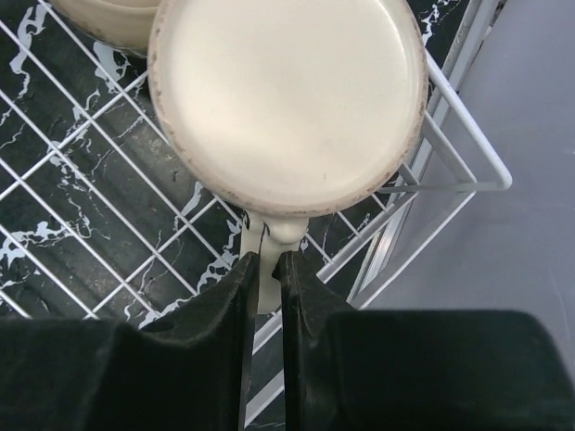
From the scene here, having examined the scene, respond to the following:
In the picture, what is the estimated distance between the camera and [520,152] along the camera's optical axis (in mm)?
249

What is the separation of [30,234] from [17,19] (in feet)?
0.478

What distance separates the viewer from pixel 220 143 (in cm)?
12.3

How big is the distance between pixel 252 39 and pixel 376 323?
11.6 centimetres

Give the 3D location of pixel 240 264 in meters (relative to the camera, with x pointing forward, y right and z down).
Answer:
(0.125, -0.016, 0.017)

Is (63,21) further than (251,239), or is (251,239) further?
(63,21)

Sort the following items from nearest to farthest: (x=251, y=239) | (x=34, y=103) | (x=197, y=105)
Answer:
(x=197, y=105) < (x=251, y=239) < (x=34, y=103)

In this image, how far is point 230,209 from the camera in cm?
28.0

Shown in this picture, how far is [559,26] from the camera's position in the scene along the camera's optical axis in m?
0.276

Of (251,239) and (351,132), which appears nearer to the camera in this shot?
(351,132)

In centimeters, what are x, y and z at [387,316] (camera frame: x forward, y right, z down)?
(3.4, 0.9, 1.0)

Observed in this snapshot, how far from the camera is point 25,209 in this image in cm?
25.2

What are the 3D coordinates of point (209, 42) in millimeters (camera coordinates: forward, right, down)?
(122, -26, -58)

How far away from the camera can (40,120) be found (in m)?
0.251

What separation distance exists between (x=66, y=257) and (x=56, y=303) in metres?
0.034

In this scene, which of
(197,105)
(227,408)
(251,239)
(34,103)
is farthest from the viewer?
(34,103)

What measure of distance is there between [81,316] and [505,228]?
0.300 m

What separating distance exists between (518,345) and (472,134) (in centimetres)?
16.0

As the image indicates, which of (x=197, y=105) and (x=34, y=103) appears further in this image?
(x=34, y=103)

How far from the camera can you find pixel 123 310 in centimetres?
26.8

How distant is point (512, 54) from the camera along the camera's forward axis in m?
0.310

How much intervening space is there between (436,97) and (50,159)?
311 mm

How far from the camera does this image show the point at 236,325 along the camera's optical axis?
0.080 metres
